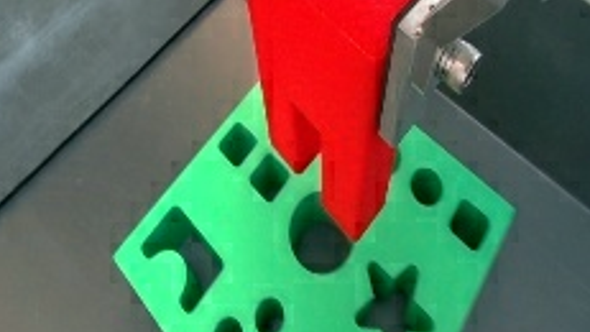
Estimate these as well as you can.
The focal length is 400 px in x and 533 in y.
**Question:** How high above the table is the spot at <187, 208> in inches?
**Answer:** Its height is 1.9 inches.

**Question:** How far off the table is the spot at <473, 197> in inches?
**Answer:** It's 1.9 inches up.

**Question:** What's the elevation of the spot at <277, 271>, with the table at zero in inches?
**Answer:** It's 1.9 inches up.

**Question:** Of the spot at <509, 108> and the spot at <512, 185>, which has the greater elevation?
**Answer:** It's the spot at <509, 108>.

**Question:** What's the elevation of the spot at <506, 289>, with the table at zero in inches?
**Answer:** Its height is 0.0 inches.

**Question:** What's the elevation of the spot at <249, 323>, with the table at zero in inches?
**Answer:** Its height is 1.9 inches.

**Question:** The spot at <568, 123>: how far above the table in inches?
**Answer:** Its height is 1.9 inches.

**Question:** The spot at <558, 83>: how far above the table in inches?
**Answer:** Its height is 2.8 inches.

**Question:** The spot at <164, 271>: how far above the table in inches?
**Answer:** It's 1.9 inches up.

